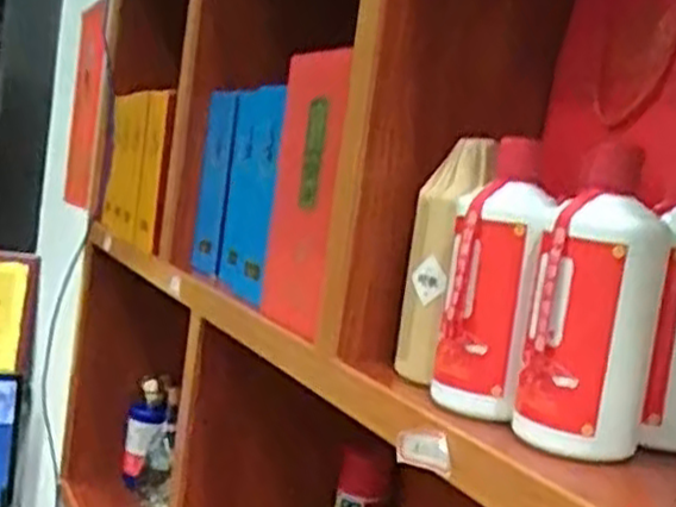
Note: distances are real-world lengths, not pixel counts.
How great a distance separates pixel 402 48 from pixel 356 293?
196mm

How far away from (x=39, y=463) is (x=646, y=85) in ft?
5.513

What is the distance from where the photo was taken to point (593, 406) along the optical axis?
20.08 inches

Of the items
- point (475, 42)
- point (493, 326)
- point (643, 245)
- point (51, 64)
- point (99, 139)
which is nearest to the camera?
point (643, 245)

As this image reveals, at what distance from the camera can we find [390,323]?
0.720 m

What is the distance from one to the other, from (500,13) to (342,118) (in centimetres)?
15.8

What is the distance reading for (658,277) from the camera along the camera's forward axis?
0.525m

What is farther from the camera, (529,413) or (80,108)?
(80,108)

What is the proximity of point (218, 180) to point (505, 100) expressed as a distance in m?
0.415

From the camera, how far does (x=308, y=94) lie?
77.9 centimetres

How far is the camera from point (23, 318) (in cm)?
201.3

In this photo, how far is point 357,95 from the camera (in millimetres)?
678

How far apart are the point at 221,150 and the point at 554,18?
0.440 meters

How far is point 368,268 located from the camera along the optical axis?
27.65 inches

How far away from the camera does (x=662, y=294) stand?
53.4 cm

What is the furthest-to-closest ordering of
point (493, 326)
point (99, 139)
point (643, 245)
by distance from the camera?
point (99, 139) → point (493, 326) → point (643, 245)

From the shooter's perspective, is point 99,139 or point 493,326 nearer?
point 493,326

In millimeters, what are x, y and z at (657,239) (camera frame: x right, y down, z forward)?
(189, -8, 515)

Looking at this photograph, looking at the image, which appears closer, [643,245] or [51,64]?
[643,245]

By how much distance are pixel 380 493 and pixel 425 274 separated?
0.505 m

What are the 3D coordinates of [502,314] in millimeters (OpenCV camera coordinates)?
(108, 40, 570)

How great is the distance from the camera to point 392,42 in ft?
2.167

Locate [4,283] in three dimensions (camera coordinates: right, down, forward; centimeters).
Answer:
(-74.9, 6.8, 194.9)
